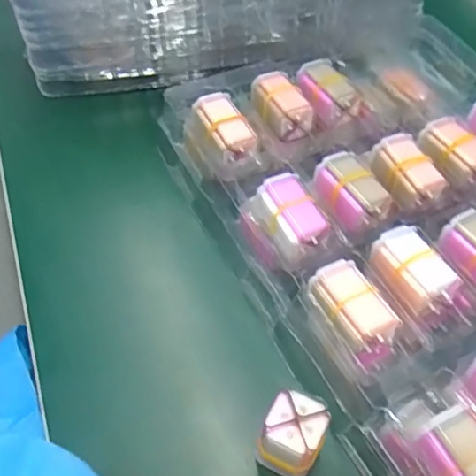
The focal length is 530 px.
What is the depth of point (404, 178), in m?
0.399
